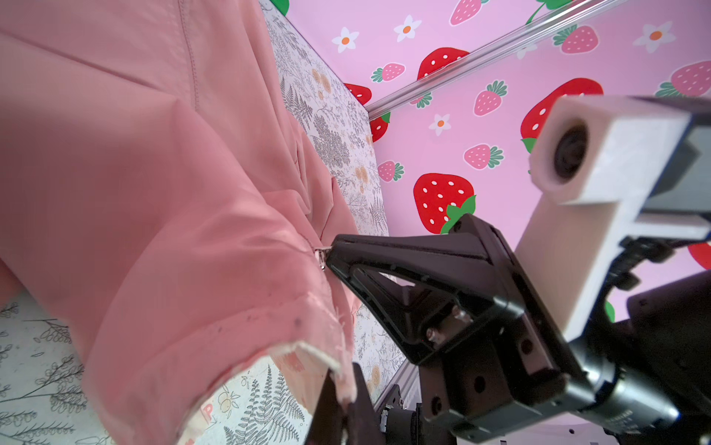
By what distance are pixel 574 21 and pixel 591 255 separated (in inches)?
32.38

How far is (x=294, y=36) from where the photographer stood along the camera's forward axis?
478 millimetres

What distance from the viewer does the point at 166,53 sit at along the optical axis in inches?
7.31

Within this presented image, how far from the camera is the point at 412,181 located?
2.537ft

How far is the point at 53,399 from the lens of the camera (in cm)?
14.8

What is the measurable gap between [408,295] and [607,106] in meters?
0.110

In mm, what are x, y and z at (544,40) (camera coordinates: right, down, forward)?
(497, -450, 621)

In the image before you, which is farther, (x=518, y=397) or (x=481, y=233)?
(x=481, y=233)

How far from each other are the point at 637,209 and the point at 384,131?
0.807 metres

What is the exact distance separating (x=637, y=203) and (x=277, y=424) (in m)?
0.337

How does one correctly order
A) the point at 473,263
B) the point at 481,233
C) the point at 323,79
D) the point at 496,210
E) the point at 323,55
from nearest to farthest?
the point at 473,263
the point at 481,233
the point at 323,79
the point at 323,55
the point at 496,210

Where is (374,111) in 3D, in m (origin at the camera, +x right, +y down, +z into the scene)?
(0.096, -0.377, 0.823)

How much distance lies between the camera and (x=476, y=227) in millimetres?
143

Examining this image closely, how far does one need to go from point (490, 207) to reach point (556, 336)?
65.1cm

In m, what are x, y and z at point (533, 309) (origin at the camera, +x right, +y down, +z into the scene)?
(0.084, 0.031, 0.110)

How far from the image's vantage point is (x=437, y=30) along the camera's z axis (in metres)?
0.597

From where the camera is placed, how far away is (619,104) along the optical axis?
0.077m

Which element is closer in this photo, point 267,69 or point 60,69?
point 60,69

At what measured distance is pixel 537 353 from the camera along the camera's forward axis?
9.6 centimetres

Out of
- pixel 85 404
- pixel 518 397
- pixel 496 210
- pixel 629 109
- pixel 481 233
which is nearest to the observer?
pixel 629 109

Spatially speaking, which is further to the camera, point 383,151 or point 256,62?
point 383,151

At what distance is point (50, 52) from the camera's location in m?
0.135

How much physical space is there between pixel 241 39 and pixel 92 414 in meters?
0.290
